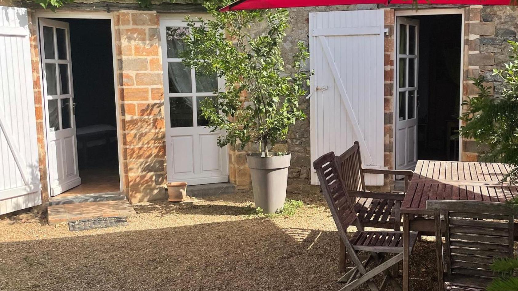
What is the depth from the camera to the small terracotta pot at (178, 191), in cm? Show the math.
Edge pixels: (176, 181), (176, 202)
Real size across the line of sight ≈ 23.9 cm
Size in the image = 202 - 181 = 21 px
Focal length ≈ 570 px
Distance = focal length * real size / size in the image = 570 * 23.9 / 21 = 648.7 cm
